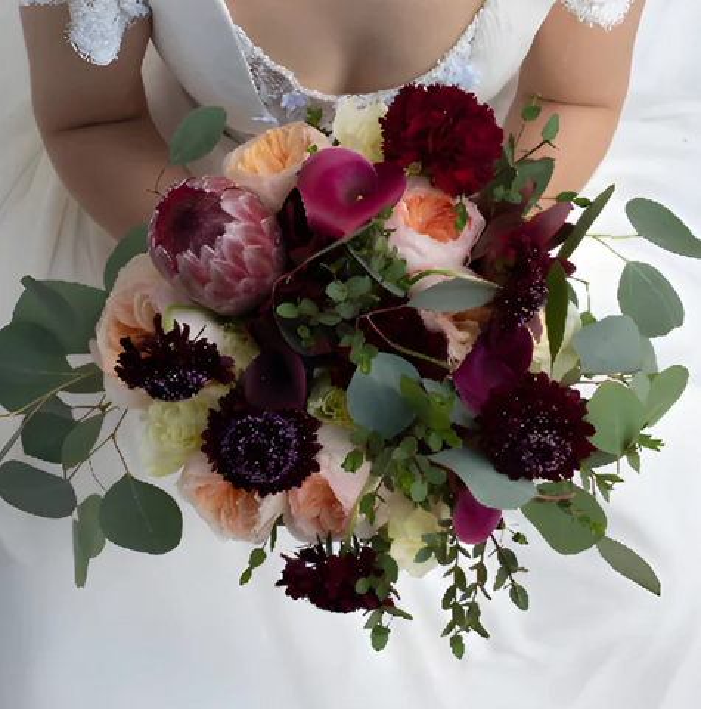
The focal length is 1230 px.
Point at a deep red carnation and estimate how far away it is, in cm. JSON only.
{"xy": [443, 136], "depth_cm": 71.5}
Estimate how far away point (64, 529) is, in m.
1.05
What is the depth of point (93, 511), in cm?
80.7
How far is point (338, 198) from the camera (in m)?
0.70
